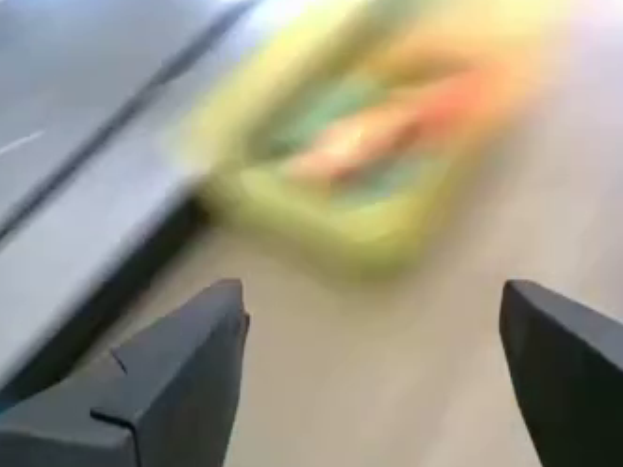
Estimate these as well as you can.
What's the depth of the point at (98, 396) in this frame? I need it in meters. Maybe 0.067 meters.
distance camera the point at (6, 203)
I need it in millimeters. 1723 millimeters, roughly.
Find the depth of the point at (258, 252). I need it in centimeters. The depth is 32.8 centimeters.
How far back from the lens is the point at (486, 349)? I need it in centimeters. 26.8 centimeters or so.
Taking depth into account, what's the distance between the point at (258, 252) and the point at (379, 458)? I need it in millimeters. Around 126 millimeters.
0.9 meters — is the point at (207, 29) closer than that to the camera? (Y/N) N
